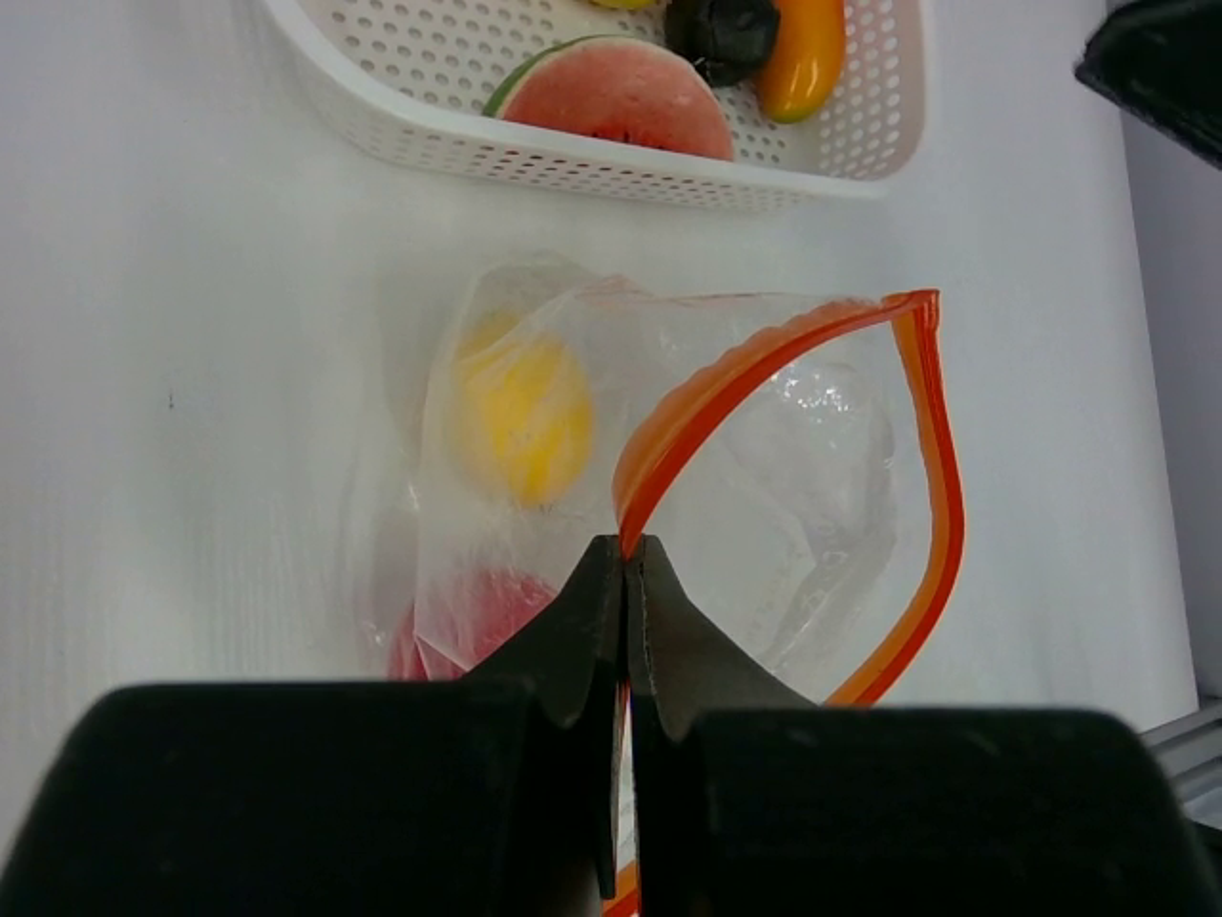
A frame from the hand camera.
- the lemon at pixel 524,405_width (mm): 61
- closer one (the lemon at pixel 524,405, the dark fruit at pixel 728,37): lemon
- closest to lens, the white basket or the watermelon slice at pixel 608,86: white basket
